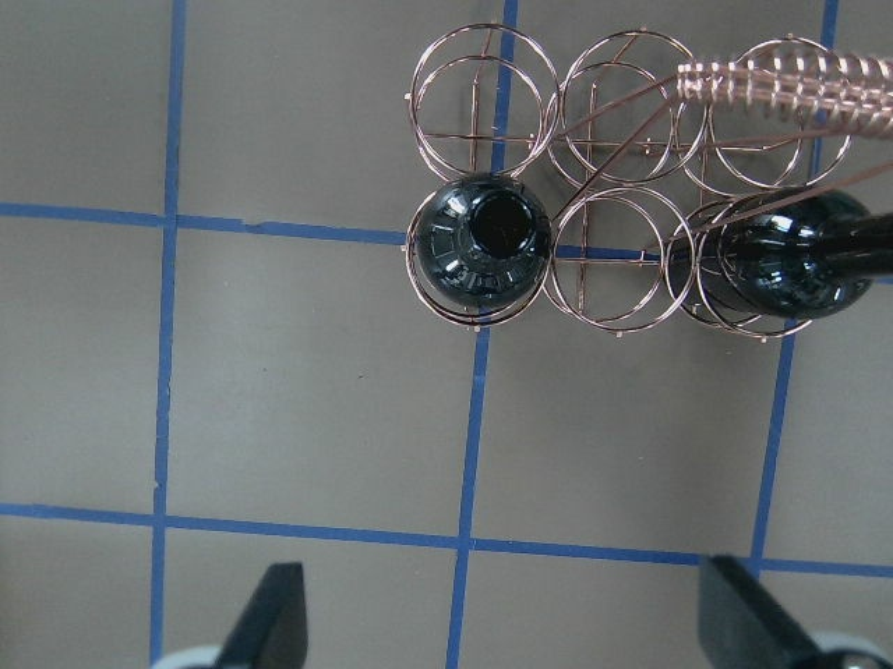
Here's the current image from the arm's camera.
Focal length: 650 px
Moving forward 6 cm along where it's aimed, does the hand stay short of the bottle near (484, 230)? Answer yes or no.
yes
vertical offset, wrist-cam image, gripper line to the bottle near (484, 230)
To line the gripper up with the bottle near (484, 230) in its own frame, it must move 9.0 cm up.
